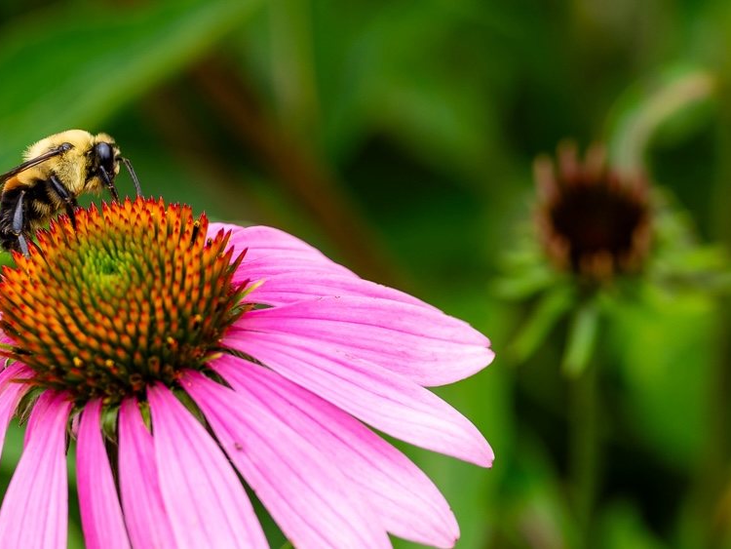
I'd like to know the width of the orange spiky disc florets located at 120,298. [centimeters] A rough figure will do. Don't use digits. Three centimetres.
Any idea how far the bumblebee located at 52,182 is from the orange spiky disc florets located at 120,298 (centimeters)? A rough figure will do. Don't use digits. Three centimetres.
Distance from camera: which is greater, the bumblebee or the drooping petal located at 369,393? The bumblebee.
